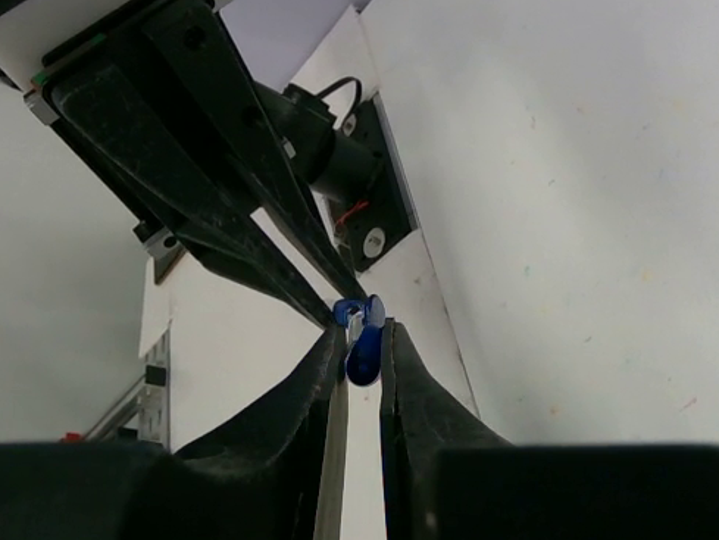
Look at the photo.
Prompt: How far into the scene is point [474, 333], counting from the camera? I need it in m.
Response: Depth: 0.418 m.

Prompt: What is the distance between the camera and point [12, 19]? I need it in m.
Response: About 0.180 m from the camera.

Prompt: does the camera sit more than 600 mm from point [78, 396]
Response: yes

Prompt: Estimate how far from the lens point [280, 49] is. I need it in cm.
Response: Point [280, 49] sits about 78.2 cm away.

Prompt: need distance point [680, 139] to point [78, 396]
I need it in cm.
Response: Roughly 138.1 cm.

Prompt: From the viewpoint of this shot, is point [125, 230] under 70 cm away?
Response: no

